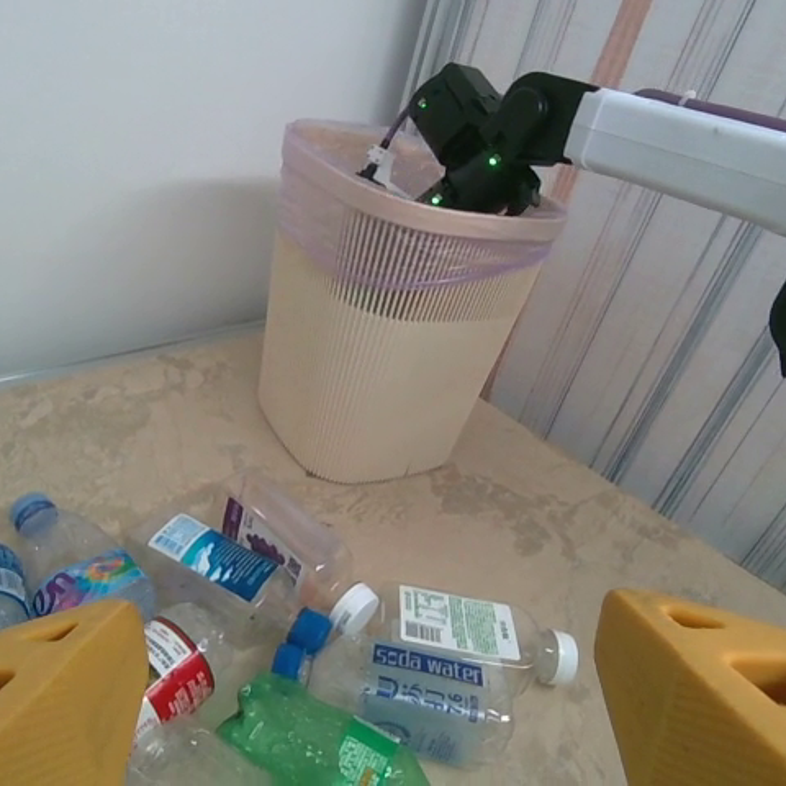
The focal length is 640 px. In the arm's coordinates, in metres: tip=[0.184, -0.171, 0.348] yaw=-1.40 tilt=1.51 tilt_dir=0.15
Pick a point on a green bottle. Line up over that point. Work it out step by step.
Green bottle: pixel (298, 737)
Spot straight below the gripper: below the image
Offset right in the image ≈ 0.032 m
Offset up in the image ≈ 0.155 m
Image right, in the arm's axes = (cos(yaw), sin(yaw)) = (cos(-1.40), sin(-1.40)) = (0.170, -0.985)
Image up, in the arm's axes = (-sin(yaw), cos(yaw)) = (0.985, 0.170)
Move = offset right · image right + offset up · image up = 0.032 · (0.170, -0.985) + 0.155 · (0.985, 0.170) = (0.158, -0.005) m
Target = tip + move = (0.184, -0.171) + (0.158, -0.005) = (0.342, -0.176) m
Length of the move = √(0.158² + (-0.005)²) = 0.158 m
Already lined up (within 0.02 m)? 0.158 ≥ 0.02, so no
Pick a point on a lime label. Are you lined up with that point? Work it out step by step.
Lime label: pixel (369, 749)
Spot straight below the gripper: below the image
Offset right in the image ≈ 0.071 m
Offset up in the image ≈ 0.149 m
Image right, in the arm's axes = (cos(yaw), sin(yaw)) = (cos(-1.40), sin(-1.40)) = (0.170, -0.985)
Image up, in the arm's axes = (-sin(yaw), cos(yaw)) = (0.985, 0.170)
Move = offset right · image right + offset up · image up = 0.071 · (0.170, -0.985) + 0.149 · (0.985, 0.170) = (0.159, -0.045) m
Target = tip + move = (0.184, -0.171) + (0.159, -0.045) = (0.343, -0.216) m
Length of the move = √(0.159² + (-0.045)²) = 0.165 m
Lined up (within 0.02 m)? 0.165 ≥ 0.02, so no
